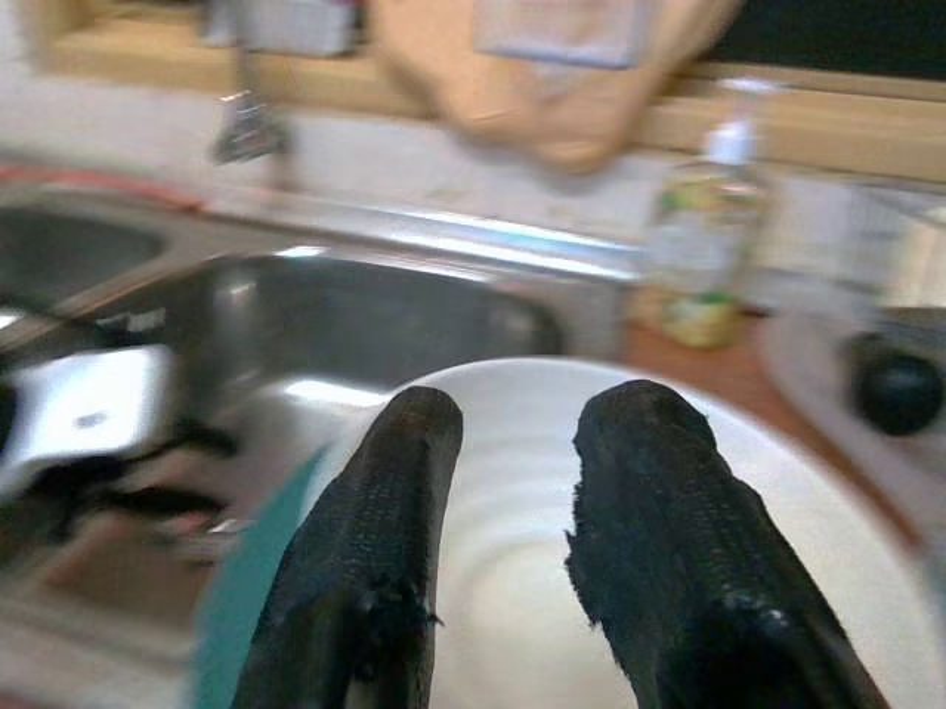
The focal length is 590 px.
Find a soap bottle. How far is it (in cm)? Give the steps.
Position in the image: (714, 203)
Opposite edges: (675, 340), (747, 78)
Size in pixels = sqrt((747 - 675)**2 + (340 - 78)**2) = 272 px
True size ~ 18.4 cm
Distance = focal length * true size / size in pixels = 590 * 18.4 / 272 = 39.9 cm
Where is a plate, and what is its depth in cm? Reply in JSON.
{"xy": [518, 643], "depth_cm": 18.7}
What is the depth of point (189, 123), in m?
0.648
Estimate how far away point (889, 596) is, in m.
0.154
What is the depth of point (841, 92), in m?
0.511
